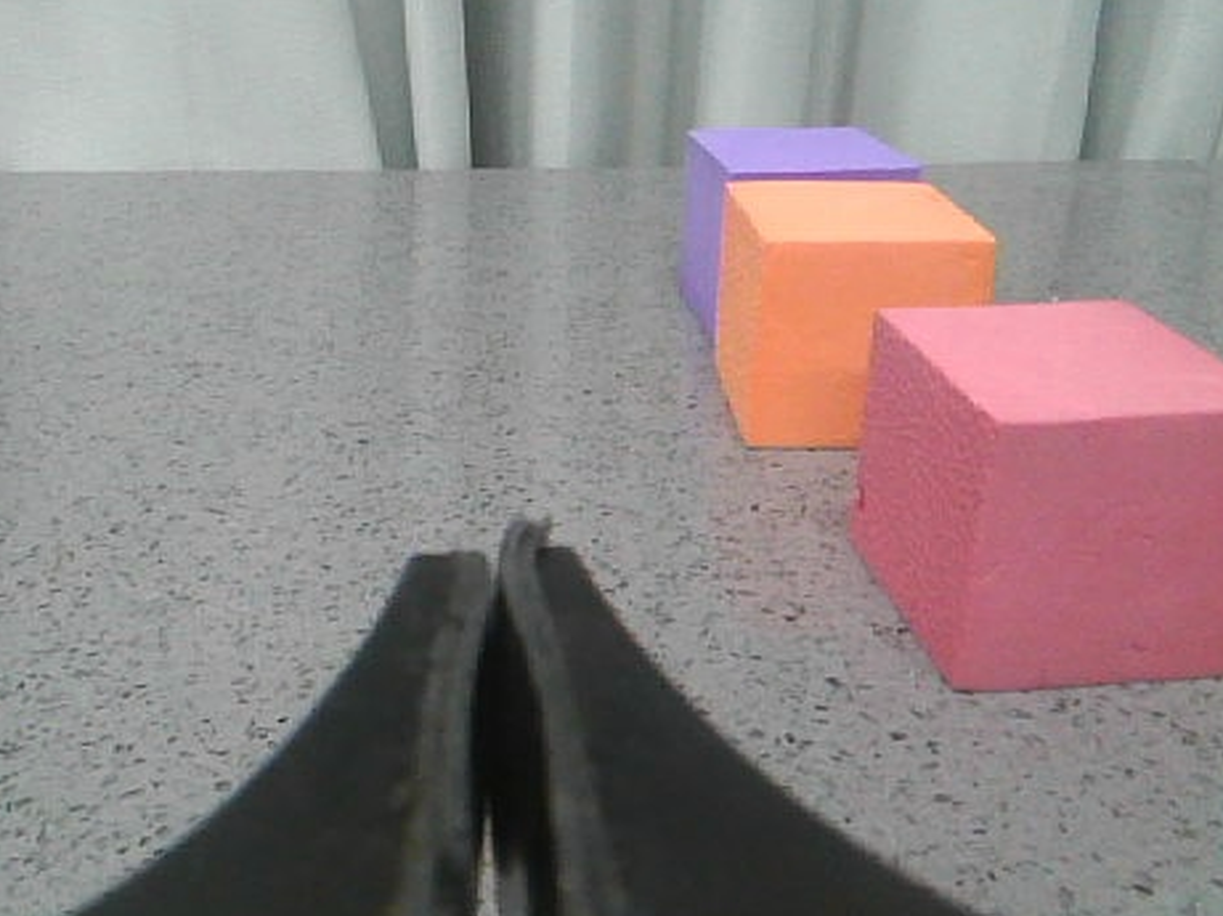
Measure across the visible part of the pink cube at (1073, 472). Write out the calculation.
Physical span ≈ 8.2 cm
Endpoints: (1073, 304), (1073, 683)
Span in the image = 683 - 304 = 379 px
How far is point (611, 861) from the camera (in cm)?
6.9
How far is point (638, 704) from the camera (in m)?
0.089
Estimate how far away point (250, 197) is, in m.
0.595
